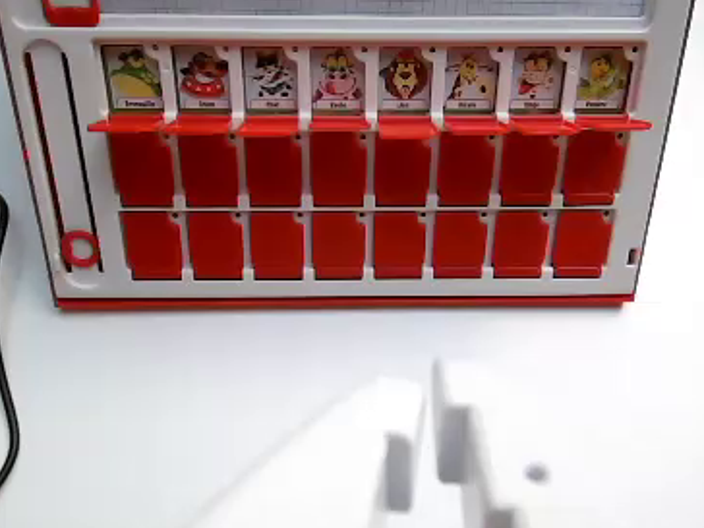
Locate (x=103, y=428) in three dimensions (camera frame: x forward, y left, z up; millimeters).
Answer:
(320, 120, -80)

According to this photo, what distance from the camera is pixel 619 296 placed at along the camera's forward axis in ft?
1.163

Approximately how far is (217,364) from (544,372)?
0.168m

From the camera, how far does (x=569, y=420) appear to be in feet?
1.079

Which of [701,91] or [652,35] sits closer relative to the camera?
[652,35]

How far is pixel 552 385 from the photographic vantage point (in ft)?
1.110

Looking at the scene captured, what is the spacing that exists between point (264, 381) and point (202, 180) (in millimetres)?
104

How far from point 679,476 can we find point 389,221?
7.34 inches

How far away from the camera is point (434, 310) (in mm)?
360

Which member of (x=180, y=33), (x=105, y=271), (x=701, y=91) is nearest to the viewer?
(x=180, y=33)

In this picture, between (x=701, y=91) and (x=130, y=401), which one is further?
(x=701, y=91)

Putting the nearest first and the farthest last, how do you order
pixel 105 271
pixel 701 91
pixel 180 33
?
pixel 180 33
pixel 105 271
pixel 701 91

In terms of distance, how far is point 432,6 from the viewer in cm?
30.4

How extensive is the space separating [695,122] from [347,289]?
0.246 metres

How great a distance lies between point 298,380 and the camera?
337 millimetres

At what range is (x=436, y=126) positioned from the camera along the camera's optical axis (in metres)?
0.311

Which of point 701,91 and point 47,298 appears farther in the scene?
point 701,91

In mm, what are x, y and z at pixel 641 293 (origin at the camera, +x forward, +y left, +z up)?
(364, -157, -16)

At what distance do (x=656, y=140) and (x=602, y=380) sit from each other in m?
0.120

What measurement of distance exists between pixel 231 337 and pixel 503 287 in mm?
146

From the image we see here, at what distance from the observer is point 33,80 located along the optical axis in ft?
1.014

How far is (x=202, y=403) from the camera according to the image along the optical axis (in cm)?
32.9

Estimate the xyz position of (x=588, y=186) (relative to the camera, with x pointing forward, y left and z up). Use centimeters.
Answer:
(33.2, -11.6, 3.8)
